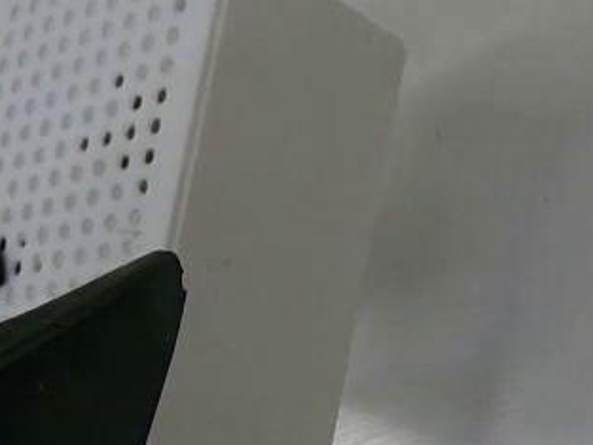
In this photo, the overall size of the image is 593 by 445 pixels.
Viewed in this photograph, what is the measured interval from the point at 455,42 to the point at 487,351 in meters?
0.20

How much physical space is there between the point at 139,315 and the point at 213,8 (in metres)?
0.12

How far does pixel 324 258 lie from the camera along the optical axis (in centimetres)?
28.7

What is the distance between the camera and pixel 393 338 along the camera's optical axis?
0.45m

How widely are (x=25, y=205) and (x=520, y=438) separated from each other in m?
0.29

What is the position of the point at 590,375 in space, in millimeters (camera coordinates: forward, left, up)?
(397, -162, -86)

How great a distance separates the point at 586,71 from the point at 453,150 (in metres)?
0.10

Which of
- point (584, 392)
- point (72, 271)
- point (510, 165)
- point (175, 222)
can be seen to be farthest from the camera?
point (510, 165)

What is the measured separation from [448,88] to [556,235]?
12.0 centimetres

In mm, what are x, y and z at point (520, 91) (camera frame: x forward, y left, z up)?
(447, -139, 82)

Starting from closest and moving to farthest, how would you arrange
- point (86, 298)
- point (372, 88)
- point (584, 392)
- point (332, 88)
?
point (86, 298) → point (332, 88) → point (372, 88) → point (584, 392)

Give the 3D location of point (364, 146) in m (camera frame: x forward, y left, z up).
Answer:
(0.299, -0.028, 0.031)

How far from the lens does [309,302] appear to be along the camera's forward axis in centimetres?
28.3

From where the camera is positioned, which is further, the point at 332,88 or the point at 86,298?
the point at 332,88

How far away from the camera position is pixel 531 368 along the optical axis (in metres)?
0.41

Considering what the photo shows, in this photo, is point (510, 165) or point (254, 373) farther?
point (510, 165)

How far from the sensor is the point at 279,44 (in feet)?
0.81

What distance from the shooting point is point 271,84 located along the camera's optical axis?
24.5 cm

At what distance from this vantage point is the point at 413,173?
0.47 m

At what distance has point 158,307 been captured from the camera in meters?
0.15

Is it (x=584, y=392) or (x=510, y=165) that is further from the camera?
(x=510, y=165)

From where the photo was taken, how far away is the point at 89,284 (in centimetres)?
13.3

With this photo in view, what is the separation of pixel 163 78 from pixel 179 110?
0.01 meters
